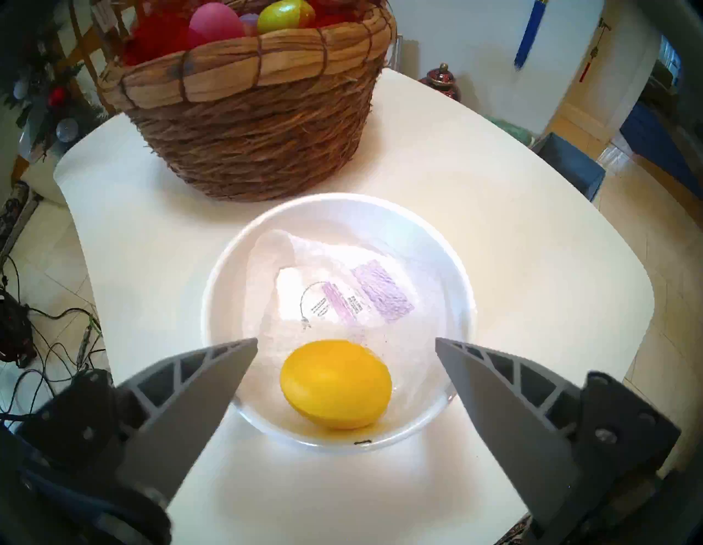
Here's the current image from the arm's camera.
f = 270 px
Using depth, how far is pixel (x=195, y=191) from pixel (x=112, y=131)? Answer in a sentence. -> The Euclidean distance from pixel (x=195, y=191) to pixel (x=112, y=131) measures 22.0 centimetres.
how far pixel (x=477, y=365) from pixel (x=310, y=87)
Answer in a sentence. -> The distance from pixel (x=477, y=365) to pixel (x=310, y=87) is 16.7 centimetres.
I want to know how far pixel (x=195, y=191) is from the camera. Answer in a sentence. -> In camera coordinates, pixel (x=195, y=191) has a depth of 24.0 centimetres.
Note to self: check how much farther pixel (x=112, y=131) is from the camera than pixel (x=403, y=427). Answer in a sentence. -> The extra depth of pixel (x=112, y=131) over pixel (x=403, y=427) is 19.6 centimetres.
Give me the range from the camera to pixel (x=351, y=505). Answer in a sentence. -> Pixel (x=351, y=505) has a depth from the camera of 12.8 centimetres.
